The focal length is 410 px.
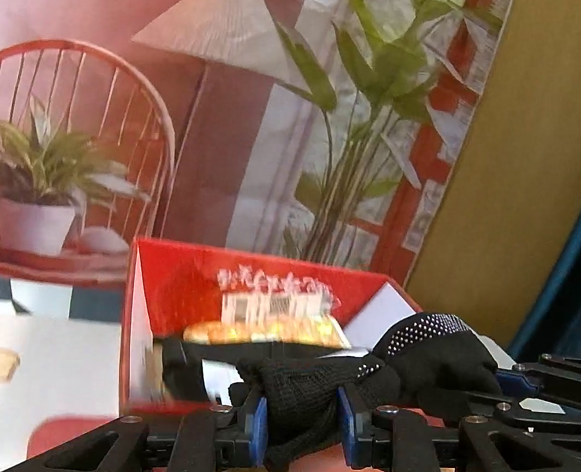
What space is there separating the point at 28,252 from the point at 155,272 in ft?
1.104

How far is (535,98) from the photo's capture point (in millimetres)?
662

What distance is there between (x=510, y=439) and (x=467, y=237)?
767 mm

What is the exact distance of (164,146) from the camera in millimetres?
579

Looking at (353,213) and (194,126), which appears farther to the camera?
(353,213)

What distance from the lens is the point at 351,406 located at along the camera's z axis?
0.107 metres

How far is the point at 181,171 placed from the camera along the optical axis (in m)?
0.605

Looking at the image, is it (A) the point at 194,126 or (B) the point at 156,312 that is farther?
(A) the point at 194,126

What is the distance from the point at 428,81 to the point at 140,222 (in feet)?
1.780

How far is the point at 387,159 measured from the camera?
698 mm

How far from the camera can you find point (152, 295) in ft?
1.320

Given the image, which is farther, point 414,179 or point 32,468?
point 414,179

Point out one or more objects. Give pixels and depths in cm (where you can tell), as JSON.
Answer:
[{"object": "open red box", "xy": [179, 275], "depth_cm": 40.4}, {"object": "yellow board", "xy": [544, 117], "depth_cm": 66.6}, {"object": "black knit glove", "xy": [425, 356]}, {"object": "printed backdrop", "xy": [91, 89], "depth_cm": 50.5}, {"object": "orange printed packet", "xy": [267, 333]}]

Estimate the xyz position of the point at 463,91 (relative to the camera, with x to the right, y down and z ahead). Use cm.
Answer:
(31.9, -28.0, 67.8)

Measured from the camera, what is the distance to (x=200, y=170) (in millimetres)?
614

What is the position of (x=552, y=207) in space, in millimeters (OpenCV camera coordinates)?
(531, -75, 700)

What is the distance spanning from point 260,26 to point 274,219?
0.319m

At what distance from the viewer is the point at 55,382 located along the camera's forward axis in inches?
12.81
